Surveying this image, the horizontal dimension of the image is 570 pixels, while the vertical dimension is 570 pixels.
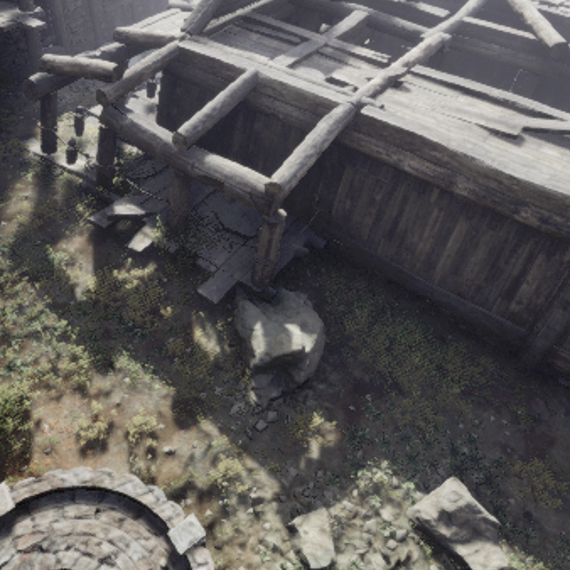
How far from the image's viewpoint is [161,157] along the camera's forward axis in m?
10.4

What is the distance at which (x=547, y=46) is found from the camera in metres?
13.1

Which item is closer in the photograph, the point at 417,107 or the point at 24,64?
the point at 417,107

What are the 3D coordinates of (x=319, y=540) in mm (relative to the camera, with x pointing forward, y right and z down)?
(8458, 431, 3585)

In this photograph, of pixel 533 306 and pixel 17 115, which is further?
pixel 17 115

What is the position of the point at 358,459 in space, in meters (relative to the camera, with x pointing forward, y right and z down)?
(9.49, 1.13, 2.76)

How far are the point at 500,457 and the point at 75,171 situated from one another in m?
10.7

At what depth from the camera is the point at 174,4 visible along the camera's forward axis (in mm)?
14107

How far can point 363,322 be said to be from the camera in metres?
10.8

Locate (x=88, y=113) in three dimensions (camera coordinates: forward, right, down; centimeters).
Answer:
(1495, -585, -509)

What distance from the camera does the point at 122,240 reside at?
11706mm

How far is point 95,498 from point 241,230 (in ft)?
19.7

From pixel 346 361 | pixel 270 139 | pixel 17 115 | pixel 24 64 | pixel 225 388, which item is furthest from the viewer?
pixel 24 64

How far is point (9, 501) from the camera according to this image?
7687 mm

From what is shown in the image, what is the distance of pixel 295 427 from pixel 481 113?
269 inches

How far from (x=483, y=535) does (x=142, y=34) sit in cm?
1217

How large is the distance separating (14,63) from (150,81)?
17.0 feet

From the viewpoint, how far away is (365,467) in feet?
30.9

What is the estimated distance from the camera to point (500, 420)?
33.9 feet

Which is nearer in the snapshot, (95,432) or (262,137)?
(95,432)

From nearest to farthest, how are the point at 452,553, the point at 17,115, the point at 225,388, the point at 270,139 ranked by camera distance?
1. the point at 452,553
2. the point at 225,388
3. the point at 270,139
4. the point at 17,115

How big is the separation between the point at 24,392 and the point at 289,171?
5.91m

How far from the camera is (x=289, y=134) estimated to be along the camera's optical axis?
11.2 meters
